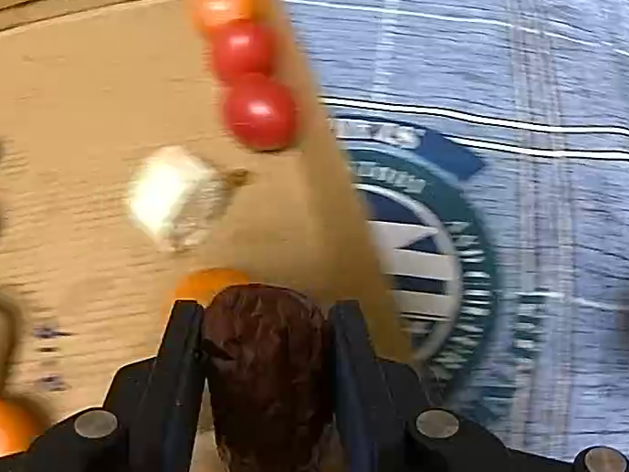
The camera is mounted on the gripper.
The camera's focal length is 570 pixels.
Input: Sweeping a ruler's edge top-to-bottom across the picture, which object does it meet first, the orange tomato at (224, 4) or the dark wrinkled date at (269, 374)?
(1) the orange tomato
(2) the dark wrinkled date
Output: 1
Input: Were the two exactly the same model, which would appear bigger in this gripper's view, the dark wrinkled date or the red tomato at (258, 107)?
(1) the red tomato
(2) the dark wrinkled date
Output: 2
